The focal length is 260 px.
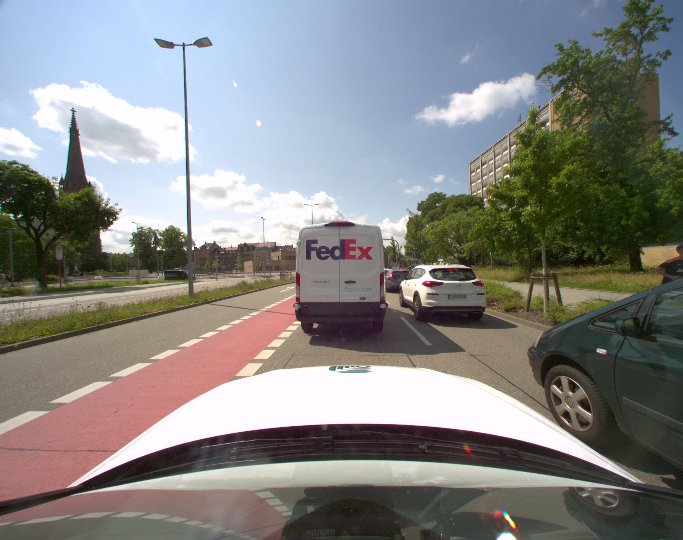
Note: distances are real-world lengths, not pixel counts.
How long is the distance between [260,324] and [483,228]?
1785 centimetres

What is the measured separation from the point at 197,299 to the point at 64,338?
5.48 meters

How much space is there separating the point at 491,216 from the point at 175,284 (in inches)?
1241

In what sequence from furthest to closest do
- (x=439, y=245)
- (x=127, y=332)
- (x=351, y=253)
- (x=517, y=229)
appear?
(x=439, y=245) → (x=517, y=229) → (x=127, y=332) → (x=351, y=253)

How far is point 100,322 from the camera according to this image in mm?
6875

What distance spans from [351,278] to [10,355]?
6.42 metres

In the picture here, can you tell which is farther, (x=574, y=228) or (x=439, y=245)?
(x=439, y=245)

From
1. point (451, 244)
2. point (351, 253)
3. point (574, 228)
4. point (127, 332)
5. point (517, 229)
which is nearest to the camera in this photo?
point (351, 253)

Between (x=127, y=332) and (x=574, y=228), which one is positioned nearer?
(x=127, y=332)

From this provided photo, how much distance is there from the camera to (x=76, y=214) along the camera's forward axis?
78.2 ft

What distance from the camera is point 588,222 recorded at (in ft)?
49.5

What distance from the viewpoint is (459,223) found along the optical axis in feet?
102

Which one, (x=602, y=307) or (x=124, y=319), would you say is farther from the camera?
(x=124, y=319)

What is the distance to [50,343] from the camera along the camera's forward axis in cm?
540

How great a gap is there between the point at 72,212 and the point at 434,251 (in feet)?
122

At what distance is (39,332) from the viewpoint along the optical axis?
18.9 ft

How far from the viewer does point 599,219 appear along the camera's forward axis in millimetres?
14372

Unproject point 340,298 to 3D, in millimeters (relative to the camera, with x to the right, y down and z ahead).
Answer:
(-120, 627, 5370)

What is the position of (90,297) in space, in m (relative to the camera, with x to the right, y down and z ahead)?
(-17.75, 1.99, 17.70)

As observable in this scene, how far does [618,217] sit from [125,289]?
35.3 meters

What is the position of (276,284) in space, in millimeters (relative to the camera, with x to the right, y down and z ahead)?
(-6139, 1358, 22505)

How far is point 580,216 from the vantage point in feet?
50.0

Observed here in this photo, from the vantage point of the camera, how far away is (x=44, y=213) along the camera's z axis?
2312 cm
